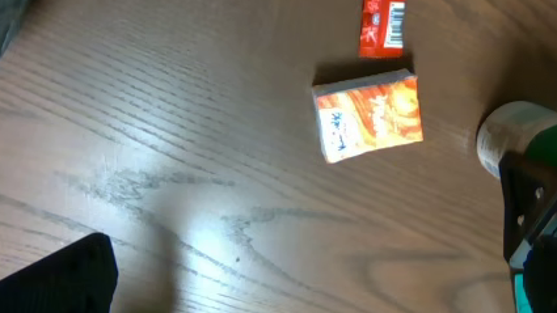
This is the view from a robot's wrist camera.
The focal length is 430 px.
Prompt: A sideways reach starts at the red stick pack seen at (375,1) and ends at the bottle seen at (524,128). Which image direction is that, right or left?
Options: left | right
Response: right

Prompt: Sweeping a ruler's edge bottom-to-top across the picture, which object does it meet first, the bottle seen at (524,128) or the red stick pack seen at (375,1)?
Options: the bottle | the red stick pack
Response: the bottle

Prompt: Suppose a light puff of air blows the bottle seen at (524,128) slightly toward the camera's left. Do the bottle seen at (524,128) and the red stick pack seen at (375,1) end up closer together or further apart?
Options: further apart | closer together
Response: closer together

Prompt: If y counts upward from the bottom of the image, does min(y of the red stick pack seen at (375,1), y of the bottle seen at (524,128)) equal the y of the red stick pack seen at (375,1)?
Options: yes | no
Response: no

